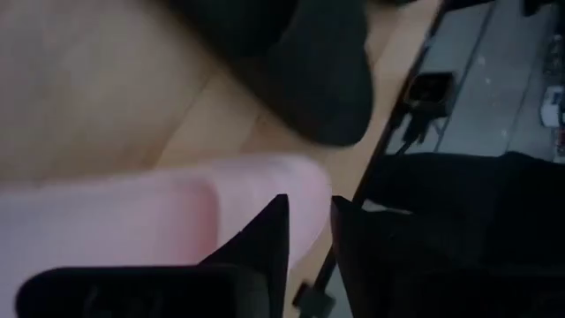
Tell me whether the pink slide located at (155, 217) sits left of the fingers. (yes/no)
yes
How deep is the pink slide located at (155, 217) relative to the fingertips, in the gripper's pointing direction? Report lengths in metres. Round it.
0.04
